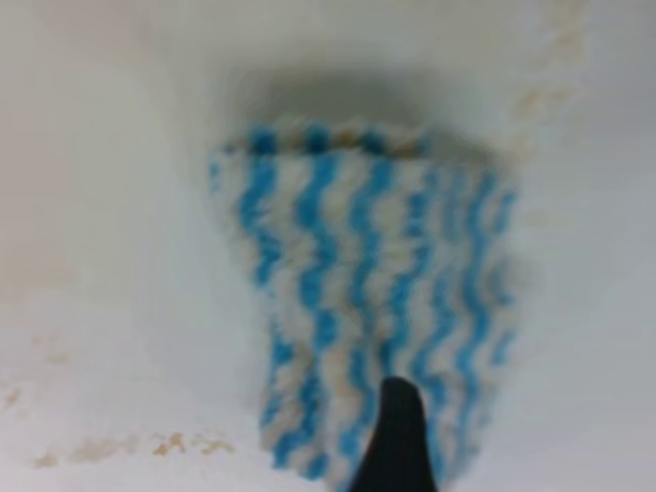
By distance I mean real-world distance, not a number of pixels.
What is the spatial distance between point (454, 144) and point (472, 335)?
5.9cm

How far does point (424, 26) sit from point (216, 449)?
14.8 centimetres

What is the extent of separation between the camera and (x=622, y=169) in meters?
0.199

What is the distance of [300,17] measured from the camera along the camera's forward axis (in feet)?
0.577

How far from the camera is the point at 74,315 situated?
19.2cm

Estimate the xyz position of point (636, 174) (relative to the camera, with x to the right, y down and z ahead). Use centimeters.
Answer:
(10.1, -2.8, 20.0)

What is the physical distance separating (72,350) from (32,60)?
0.280ft

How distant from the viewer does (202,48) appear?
17.5 centimetres

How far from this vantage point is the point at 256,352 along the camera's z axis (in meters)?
0.201

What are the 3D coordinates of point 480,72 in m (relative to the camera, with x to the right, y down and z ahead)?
(0.048, -0.057, 0.186)

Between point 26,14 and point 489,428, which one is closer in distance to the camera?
point 26,14

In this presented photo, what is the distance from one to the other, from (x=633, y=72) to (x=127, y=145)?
15.3 cm

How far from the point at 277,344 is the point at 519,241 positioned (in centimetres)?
8.4

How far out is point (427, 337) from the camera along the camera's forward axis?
185 mm

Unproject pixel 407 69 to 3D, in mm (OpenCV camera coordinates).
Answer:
(26, -57, 183)

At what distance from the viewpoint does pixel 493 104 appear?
7.43 inches

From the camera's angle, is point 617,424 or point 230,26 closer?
point 230,26

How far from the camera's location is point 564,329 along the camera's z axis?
21.2 cm

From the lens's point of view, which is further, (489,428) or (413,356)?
(489,428)

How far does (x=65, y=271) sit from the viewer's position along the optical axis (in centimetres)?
18.8

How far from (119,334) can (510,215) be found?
0.422 feet
